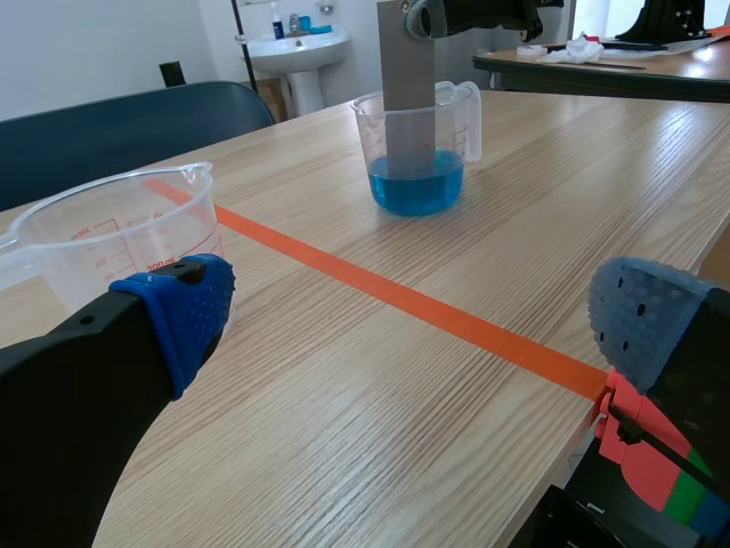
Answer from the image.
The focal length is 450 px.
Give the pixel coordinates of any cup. (415, 183)
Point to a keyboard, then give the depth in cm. I can't answer that: there isn't a keyboard in the photo.
